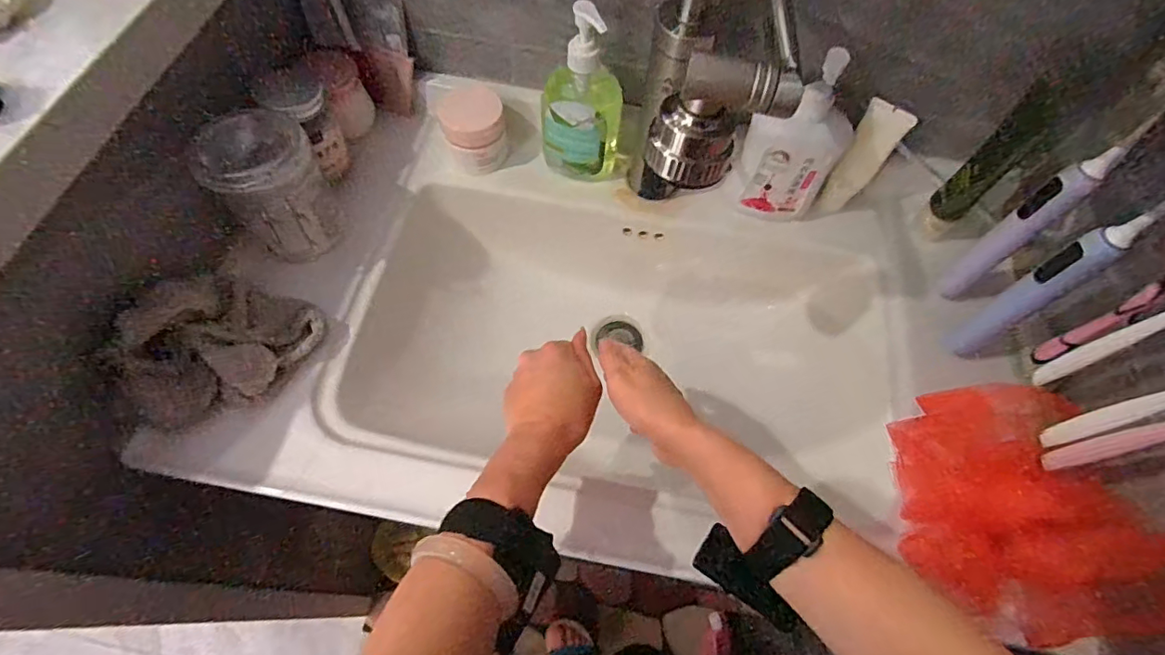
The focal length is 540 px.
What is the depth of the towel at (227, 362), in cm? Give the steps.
Edges: (101, 350), (314, 348)
Real size ≈ 18.2 cm
Apparent size = √((314 − 101)² + (350 − 348)²) = 213 px
Distance from the camera = focal length × real size ÷ apparent size = 540 × 18.2 ÷ 213 = 46.1 cm
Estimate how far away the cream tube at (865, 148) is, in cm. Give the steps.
Edges: (887, 101), (825, 215)
Real size ≈ 13.8 cm
Apparent size = √((887 − 825)² + (215 − 101)²) = 130 px
Distance from the camera = focal length × real size ÷ apparent size = 540 × 13.8 ÷ 130 = 57.3 cm
